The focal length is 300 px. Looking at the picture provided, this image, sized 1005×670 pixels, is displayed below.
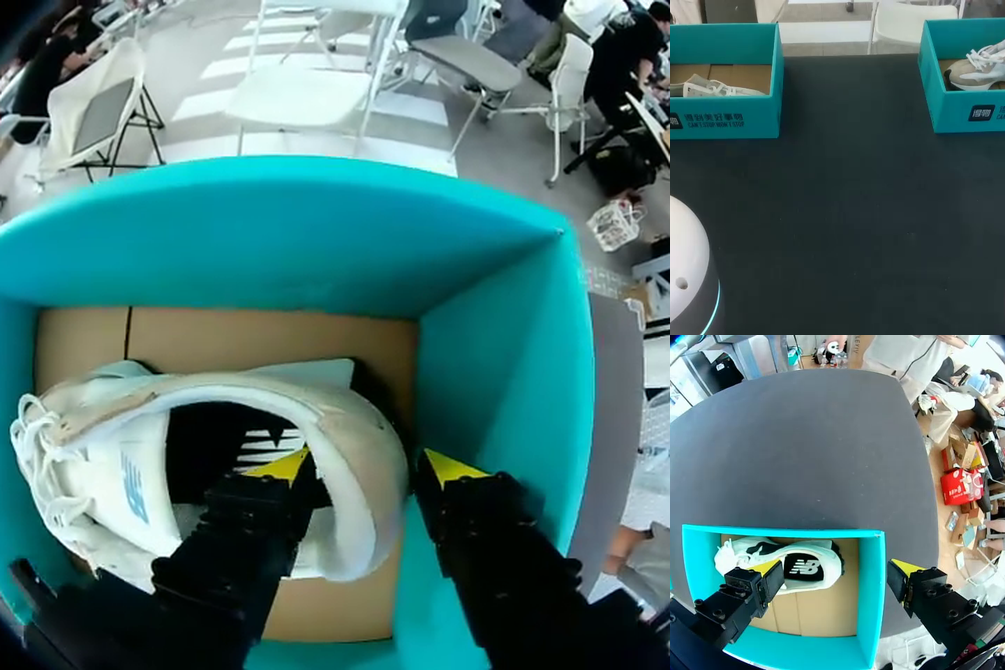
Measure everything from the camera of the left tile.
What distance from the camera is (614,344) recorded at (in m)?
0.206

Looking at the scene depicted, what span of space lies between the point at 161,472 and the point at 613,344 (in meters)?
0.379

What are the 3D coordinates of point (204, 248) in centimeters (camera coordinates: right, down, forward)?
(-4.8, -3.1, 9.6)

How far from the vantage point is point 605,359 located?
203 mm

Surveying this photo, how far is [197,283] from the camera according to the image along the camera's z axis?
0.133 m

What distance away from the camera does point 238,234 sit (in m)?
0.086

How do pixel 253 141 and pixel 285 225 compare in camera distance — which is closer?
pixel 285 225

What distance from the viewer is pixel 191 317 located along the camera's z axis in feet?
0.607

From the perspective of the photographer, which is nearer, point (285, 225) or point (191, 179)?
point (191, 179)

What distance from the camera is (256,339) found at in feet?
0.608

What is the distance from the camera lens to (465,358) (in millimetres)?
119

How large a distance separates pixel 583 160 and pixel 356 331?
6.456ft

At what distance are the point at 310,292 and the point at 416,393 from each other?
9.4 centimetres

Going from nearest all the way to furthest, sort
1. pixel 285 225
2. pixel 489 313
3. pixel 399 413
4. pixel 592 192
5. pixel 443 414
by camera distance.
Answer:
pixel 285 225, pixel 489 313, pixel 443 414, pixel 399 413, pixel 592 192

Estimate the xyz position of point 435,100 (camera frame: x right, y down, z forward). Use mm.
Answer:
(505, -1325, 1178)

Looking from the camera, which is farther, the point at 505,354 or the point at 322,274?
the point at 322,274

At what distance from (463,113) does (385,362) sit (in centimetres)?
172.5

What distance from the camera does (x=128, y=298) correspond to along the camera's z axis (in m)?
0.162

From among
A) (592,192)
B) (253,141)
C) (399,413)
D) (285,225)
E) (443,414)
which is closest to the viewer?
(285,225)

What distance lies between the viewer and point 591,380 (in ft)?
0.175

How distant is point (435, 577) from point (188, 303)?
0.221 meters

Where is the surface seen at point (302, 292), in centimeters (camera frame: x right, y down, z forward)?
(-1.6, -2.1, 14.5)

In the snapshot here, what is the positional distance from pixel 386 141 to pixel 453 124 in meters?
0.432
